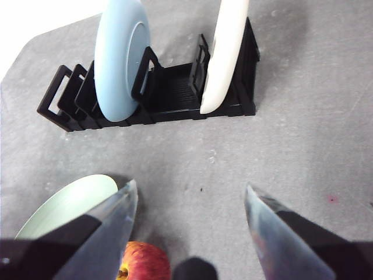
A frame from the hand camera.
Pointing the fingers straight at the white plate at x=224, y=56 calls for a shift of 34 mm to the right and 55 mm up.
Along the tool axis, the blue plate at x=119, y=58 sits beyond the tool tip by 236 mm.
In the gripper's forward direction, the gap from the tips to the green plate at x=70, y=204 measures 256 mm.
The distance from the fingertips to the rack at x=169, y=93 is 361 mm.
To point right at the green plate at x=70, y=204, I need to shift 201 mm to the left and 188 mm down.
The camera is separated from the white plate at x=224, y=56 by 264 mm.
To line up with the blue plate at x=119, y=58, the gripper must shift left.
